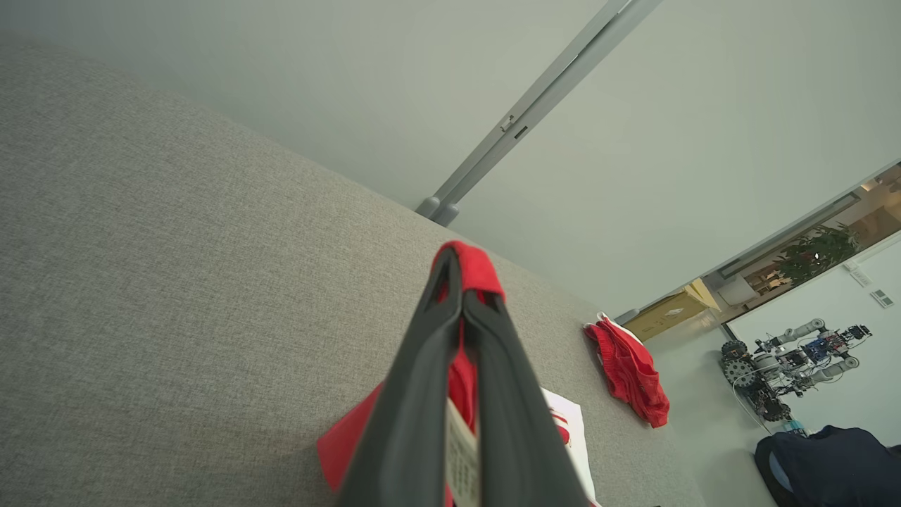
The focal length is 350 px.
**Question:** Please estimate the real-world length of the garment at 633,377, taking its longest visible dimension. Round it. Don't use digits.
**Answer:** seven inches

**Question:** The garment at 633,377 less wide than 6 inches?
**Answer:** yes

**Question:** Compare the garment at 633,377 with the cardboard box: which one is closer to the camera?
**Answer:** the garment

